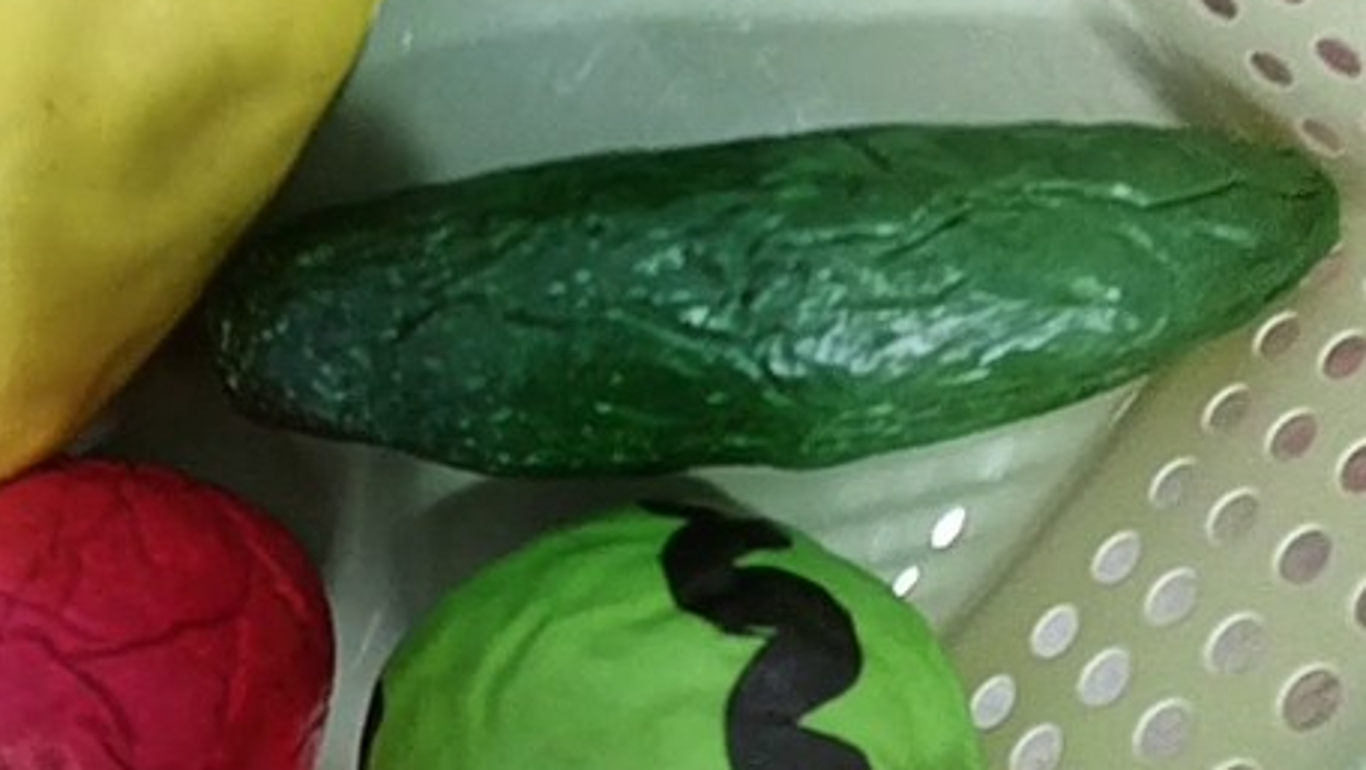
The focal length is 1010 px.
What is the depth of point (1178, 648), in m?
0.117
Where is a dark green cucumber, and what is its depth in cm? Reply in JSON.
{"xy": [828, 298], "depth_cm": 11.1}
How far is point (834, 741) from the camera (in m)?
0.090
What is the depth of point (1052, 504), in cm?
15.8
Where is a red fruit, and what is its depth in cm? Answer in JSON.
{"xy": [103, 651], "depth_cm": 9.7}
